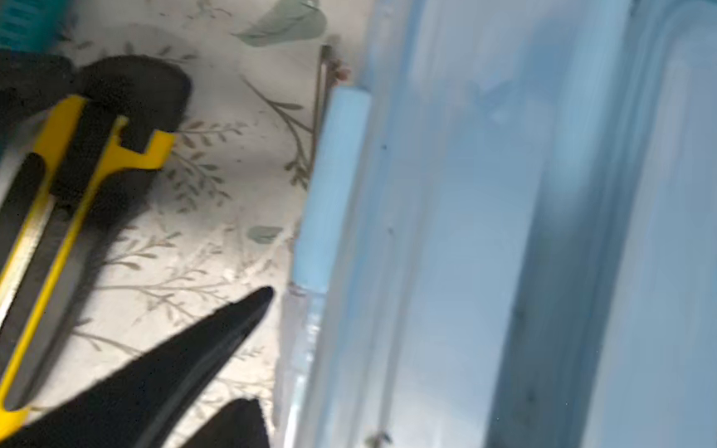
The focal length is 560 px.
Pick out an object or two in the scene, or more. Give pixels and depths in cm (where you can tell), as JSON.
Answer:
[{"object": "yellow-black cutter", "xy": [47, 249], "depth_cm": 23.2}, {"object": "blue handle", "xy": [635, 145]}]

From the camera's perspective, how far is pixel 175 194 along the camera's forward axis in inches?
9.44

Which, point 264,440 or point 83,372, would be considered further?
point 83,372

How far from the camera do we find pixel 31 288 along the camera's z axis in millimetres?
236

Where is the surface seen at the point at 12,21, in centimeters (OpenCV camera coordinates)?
(-11.7, -6.9, 22.2)

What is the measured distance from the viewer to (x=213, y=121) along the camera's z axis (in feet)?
0.765

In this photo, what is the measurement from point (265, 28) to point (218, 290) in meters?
0.097

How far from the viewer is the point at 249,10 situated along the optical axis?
8.82 inches

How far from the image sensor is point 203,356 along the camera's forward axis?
153 millimetres

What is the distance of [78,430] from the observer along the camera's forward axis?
129mm

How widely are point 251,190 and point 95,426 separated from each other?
0.116m

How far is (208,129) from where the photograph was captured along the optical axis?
0.767 feet

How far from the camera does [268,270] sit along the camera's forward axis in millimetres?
240

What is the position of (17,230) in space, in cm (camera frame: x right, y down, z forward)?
(-11.3, -0.2, 23.2)

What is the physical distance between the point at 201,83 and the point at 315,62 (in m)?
0.043
